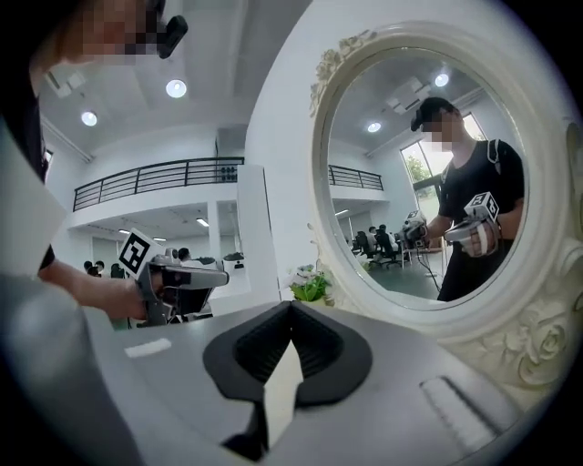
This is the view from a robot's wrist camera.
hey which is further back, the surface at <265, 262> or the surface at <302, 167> The surface at <265, 262>.
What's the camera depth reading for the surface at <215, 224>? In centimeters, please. 297 cm.
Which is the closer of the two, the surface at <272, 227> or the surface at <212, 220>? The surface at <272, 227>.
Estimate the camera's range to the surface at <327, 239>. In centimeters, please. 39 cm.
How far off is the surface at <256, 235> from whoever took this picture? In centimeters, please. 117 cm.
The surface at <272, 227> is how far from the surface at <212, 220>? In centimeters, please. 247 cm.
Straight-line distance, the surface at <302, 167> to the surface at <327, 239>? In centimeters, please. 30 cm.
